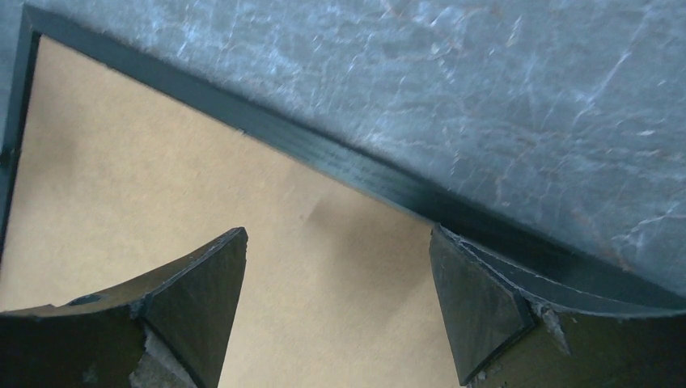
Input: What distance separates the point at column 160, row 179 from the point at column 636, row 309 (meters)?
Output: about 0.231 m
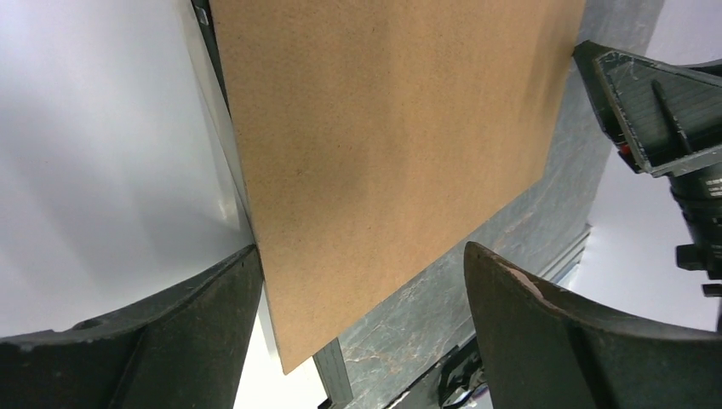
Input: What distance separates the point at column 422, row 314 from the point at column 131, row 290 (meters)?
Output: about 0.220 m
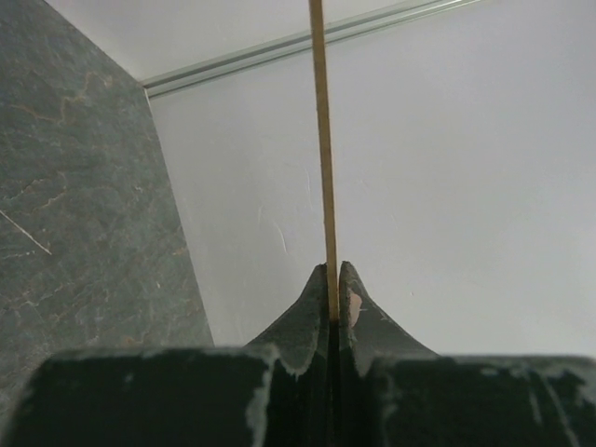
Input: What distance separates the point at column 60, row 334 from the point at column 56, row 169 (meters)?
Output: about 0.176 m
